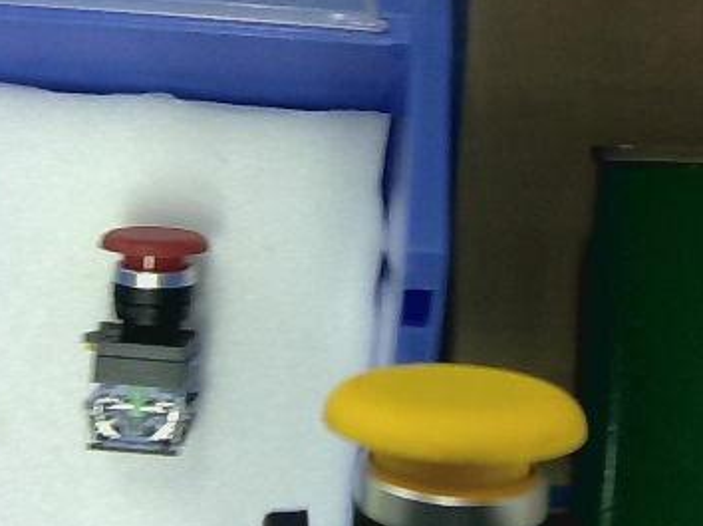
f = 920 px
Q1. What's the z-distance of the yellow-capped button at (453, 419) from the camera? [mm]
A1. About 133 mm.

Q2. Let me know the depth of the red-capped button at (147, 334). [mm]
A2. About 337 mm.

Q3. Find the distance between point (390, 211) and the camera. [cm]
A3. About 31.6 cm.

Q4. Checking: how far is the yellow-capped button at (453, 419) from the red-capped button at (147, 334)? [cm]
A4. About 22.3 cm.

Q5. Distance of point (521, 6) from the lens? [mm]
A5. About 361 mm.

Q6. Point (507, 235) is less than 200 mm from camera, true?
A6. No.

